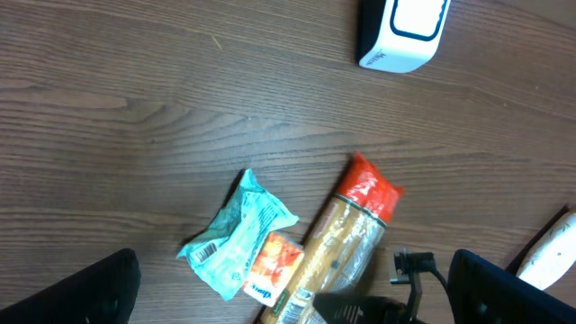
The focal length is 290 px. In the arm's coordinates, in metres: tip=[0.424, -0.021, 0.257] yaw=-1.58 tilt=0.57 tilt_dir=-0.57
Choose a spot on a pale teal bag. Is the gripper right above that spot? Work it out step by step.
Pale teal bag: at (220, 252)
Where the gripper would land: (215, 194)
Gap right in the picture ~ 0.004 m
Gap up in the picture ~ -0.061 m
Picture right, in the arm's axes = (cos(yaw), sin(yaw)) = (cos(-1.58), sin(-1.58)) = (-0.009, -1.000)
Picture up, in the arm's axes = (-sin(yaw), cos(yaw)) = (1.000, -0.009)
Move = gap right * picture right + gap up * picture up = 0.004 * (-0.009, -1.000) + (-0.061) * (1.000, -0.009) = (-0.061, -0.003) m
Goal = tip + move = (0.424, -0.021) + (-0.061, -0.003) = (0.363, -0.024) m
Distance to move = sqrt((-0.061)**2 + (-0.003)**2) = 0.061 m
Lined up (within 0.02 m)? 0.061 >= 0.02, so no
